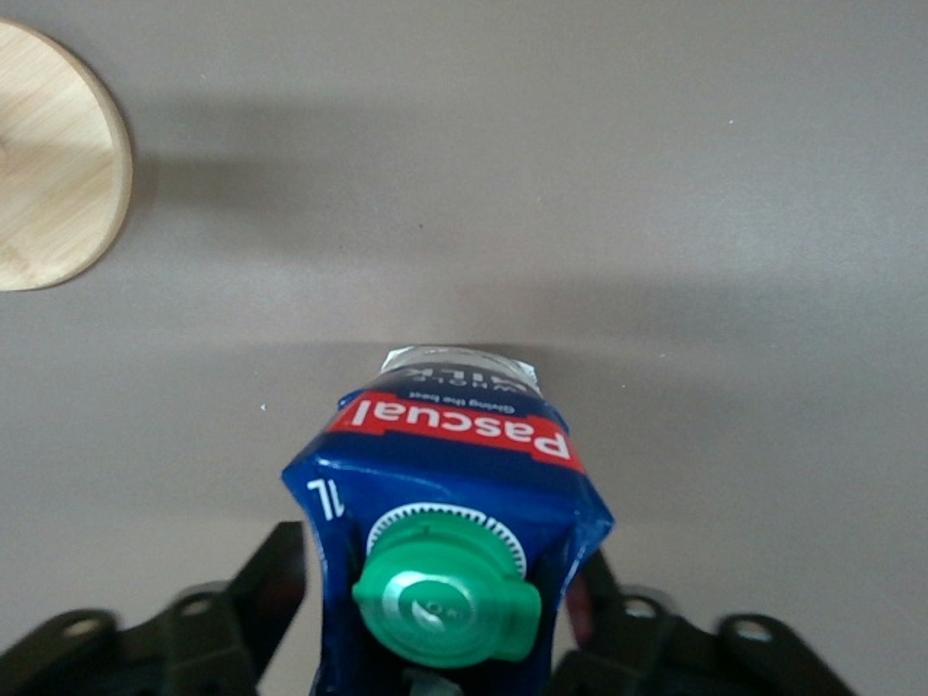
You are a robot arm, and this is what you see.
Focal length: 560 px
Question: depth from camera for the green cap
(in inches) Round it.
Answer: The image puts the green cap at a depth of 4 in.

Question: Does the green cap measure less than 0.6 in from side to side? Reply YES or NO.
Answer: NO.

